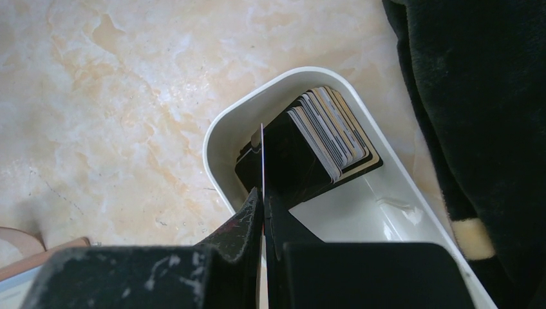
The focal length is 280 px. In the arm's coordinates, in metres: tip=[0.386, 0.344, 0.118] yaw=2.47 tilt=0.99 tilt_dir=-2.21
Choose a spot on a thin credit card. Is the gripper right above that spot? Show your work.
Thin credit card: pixel (262, 154)
Where the gripper would land: (272, 193)
Error right in the image ≈ -0.005 m
Error up in the image ≈ 0.027 m
Image right, in the arm's axes = (cos(yaw), sin(yaw)) = (cos(2.47), sin(2.47)) = (-0.783, 0.622)
Image up, in the arm's axes = (-sin(yaw), cos(yaw)) = (-0.622, -0.783)
Move = error right · image right + error up · image up = -0.005 · (-0.783, 0.622) + 0.027 · (-0.622, -0.783) = (-0.013, -0.024) m
Target = tip + move = (0.386, 0.344) + (-0.013, -0.024) = (0.373, 0.320) m
Length of the move = √((-0.013)² + (-0.024)²) = 0.027 m
Lined up (within 0.02 m)? 0.027 ≥ 0.02, so no
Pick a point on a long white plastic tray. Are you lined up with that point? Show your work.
Long white plastic tray: pixel (212, 148)
Where the gripper would land: (272, 193)
Error right in the image ≈ -0.036 m
Error up in the image ≈ 0.029 m
Image right, in the arm's axes = (cos(yaw), sin(yaw)) = (cos(2.47), sin(2.47)) = (-0.783, 0.622)
Image up, in the arm's axes = (-sin(yaw), cos(yaw)) = (-0.622, -0.783)
Move = error right · image right + error up · image up = -0.036 · (-0.783, 0.622) + 0.029 · (-0.622, -0.783) = (0.010, -0.045) m
Target = tip + move = (0.386, 0.344) + (0.010, -0.045) = (0.396, 0.299) m
Length of the move = √(0.010² + (-0.045)²) = 0.046 m
Lined up (within 0.02 m)? 0.046 ≥ 0.02, so no
